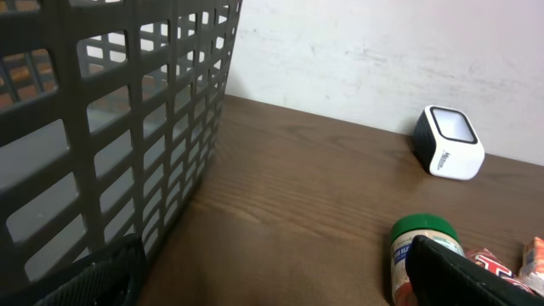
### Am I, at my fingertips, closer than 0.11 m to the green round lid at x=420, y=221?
no

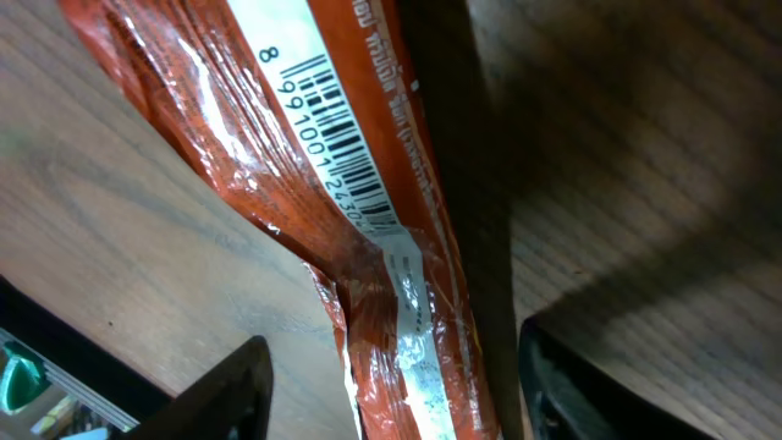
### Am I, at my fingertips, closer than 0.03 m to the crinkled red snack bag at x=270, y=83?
no

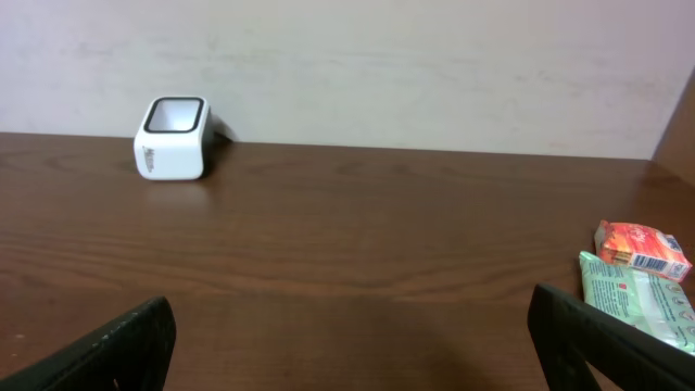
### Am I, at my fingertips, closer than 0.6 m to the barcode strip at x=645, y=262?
yes

